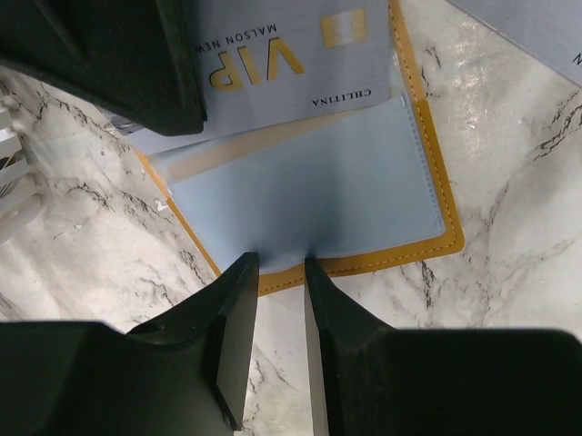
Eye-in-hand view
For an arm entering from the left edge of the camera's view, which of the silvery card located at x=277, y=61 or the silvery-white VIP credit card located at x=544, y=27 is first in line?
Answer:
the silvery card
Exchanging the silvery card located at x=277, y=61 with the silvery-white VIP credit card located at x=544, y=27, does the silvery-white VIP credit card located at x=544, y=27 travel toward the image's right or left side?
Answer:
left
